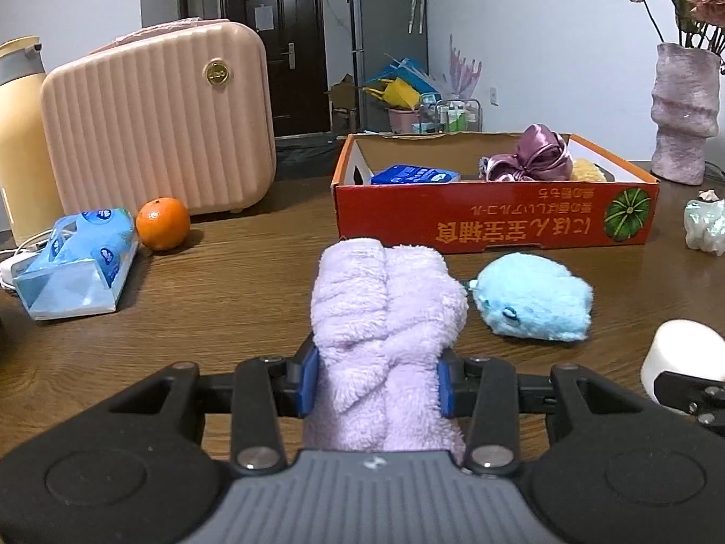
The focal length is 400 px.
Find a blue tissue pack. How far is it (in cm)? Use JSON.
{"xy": [76, 255], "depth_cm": 27.3}
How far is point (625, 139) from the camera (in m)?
0.959
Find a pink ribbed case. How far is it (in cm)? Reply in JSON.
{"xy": [164, 120], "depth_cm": 40.0}
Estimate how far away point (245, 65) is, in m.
0.398
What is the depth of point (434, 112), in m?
1.975
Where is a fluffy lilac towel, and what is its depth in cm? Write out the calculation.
Location: (387, 314)
Edge pixels: (314, 343), (448, 348)
Size in pixels = √((448 - 314)² + (348 - 343)²) = 134 px
Physical size ≈ 4.5 cm
Distance = focal length × physical size / size in pixels = 400 × 4.5 / 134 = 13.4 cm
